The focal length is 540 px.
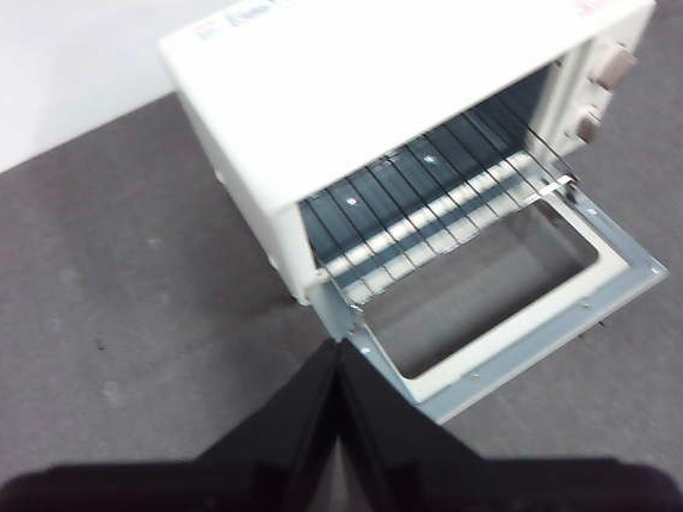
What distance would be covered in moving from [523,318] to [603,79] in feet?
0.73

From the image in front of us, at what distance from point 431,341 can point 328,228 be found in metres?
0.15

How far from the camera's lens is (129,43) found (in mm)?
647

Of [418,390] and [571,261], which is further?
[571,261]

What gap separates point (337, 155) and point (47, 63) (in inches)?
16.75

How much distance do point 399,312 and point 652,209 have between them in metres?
0.29

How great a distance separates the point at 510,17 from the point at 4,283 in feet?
1.93

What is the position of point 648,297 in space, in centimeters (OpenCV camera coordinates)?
(30.3, 4.1, 54.1)

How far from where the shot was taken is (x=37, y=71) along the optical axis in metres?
0.61

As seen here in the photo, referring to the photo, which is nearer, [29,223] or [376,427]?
[376,427]

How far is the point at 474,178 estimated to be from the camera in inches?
21.75

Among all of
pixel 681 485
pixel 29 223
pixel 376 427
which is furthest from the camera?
pixel 29 223

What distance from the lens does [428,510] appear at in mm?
52

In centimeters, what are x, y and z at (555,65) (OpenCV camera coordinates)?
(18.4, -16.5, 46.8)

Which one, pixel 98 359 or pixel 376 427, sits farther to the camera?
pixel 98 359

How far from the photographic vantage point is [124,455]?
0.51 m

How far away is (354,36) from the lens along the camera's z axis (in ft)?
1.47

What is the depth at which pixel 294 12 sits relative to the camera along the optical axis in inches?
18.35

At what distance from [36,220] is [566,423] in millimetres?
618

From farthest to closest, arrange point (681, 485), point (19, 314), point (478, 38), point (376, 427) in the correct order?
point (19, 314)
point (681, 485)
point (478, 38)
point (376, 427)

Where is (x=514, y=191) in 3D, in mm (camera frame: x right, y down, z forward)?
(175, -65, 551)

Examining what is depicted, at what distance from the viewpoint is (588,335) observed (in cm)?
52.8

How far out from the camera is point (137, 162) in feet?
2.22
